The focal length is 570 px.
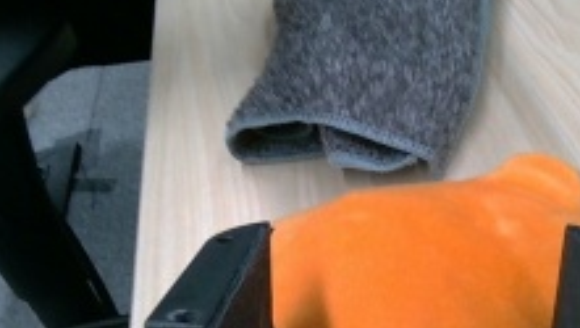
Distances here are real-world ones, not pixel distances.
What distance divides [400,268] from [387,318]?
0.035ft

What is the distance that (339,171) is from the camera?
0.890 feet

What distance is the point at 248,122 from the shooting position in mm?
260

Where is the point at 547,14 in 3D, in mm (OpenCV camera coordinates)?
(145, -84, 314)

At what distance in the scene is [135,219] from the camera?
1289mm

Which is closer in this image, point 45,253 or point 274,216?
point 274,216

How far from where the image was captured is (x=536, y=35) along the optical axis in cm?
30.5

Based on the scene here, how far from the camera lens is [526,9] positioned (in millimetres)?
323

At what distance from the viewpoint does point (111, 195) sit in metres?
1.366

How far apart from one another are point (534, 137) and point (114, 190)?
1238 millimetres

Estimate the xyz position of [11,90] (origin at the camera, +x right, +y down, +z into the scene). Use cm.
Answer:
(-13.9, -3.6, 31.1)

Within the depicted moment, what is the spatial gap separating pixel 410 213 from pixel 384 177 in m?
0.155

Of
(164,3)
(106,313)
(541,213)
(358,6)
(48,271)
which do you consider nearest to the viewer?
(541,213)

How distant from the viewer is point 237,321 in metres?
0.078

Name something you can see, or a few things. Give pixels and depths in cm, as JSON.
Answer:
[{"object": "folded grey towel", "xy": [381, 53], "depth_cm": 25.7}]

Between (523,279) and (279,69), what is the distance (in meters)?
0.193

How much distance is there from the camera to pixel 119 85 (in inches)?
66.43

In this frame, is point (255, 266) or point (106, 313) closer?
point (255, 266)
